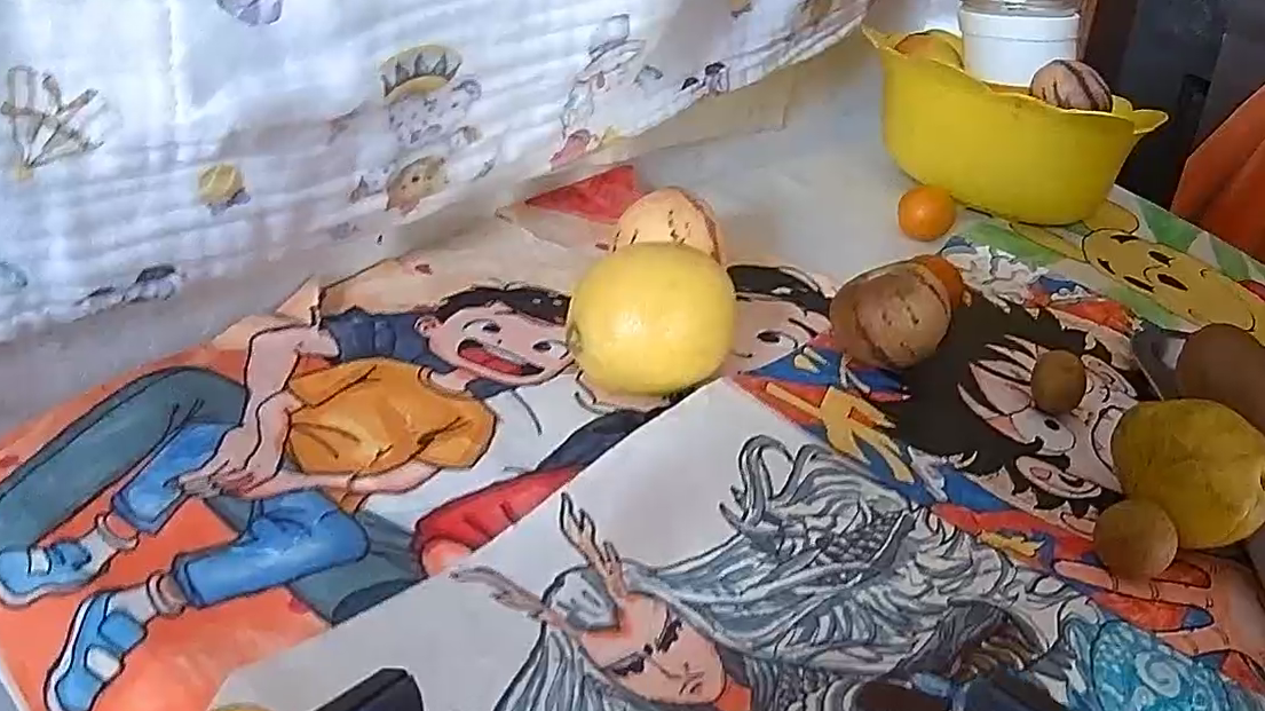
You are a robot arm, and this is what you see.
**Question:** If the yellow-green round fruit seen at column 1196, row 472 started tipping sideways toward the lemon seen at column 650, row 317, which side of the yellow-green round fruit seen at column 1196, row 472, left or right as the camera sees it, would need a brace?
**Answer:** left

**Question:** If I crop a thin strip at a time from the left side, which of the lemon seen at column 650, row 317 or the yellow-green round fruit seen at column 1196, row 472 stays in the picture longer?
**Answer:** the yellow-green round fruit

